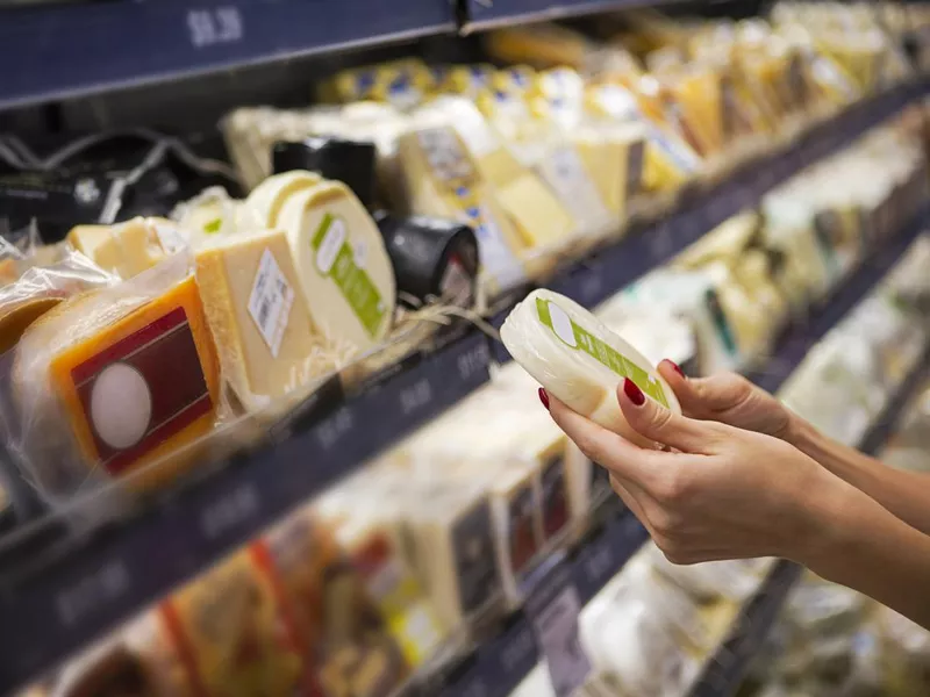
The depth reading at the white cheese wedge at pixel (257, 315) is 821mm.
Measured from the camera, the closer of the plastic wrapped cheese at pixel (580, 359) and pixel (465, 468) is the plastic wrapped cheese at pixel (580, 359).
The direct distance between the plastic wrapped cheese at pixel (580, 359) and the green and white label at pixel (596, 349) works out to 41mm.
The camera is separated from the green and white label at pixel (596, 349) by 857mm.
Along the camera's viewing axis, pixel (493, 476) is 1086mm out.
